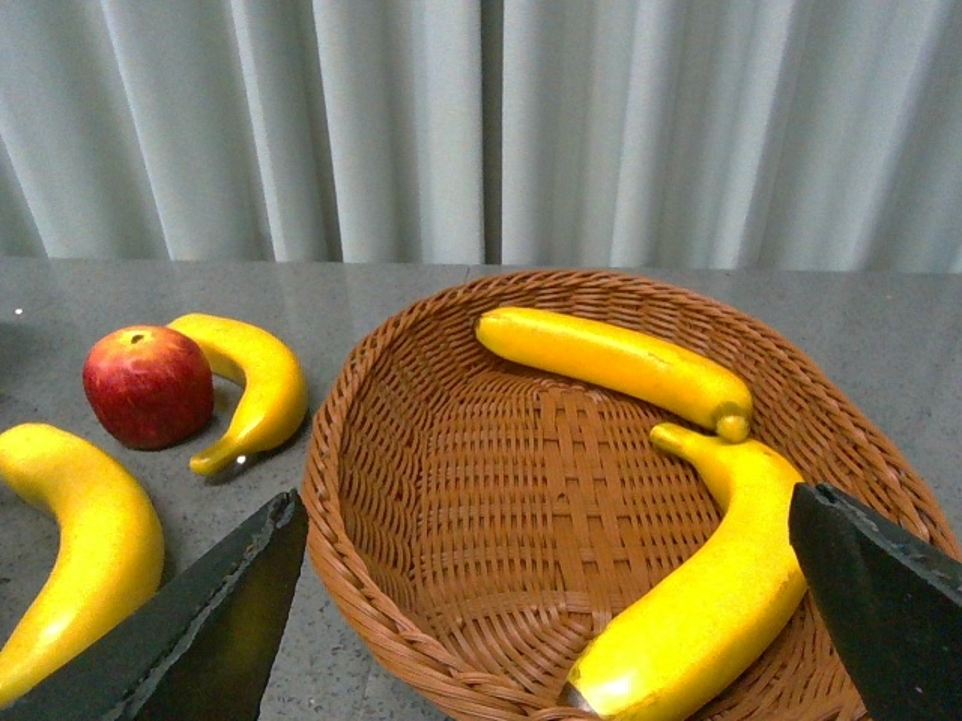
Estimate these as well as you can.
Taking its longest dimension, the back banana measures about 176 mm.
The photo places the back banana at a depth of 371 mm.
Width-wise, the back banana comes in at 39 mm.
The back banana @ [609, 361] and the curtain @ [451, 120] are 327 mm apart.
